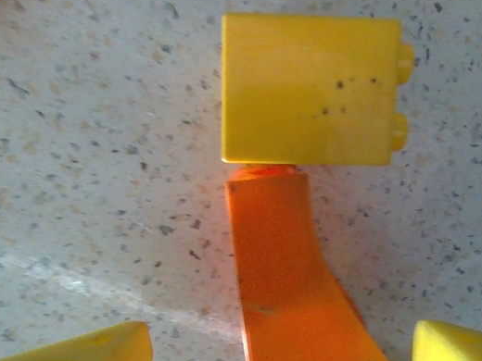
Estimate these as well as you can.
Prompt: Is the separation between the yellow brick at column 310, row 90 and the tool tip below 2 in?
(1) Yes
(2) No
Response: 2

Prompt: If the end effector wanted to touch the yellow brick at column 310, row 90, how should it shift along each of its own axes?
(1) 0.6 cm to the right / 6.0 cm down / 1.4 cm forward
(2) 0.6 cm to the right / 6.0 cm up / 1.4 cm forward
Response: 2

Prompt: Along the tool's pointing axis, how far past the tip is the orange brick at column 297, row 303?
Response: 0.8 cm

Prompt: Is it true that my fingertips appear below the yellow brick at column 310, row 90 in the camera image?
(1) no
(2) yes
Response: 2

